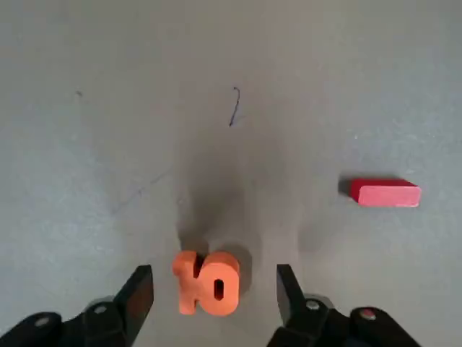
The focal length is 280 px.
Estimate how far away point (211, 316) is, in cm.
18.4
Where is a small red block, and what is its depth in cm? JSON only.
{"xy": [371, 193], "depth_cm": 14.6}
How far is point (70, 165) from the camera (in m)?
0.16
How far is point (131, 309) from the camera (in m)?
0.12
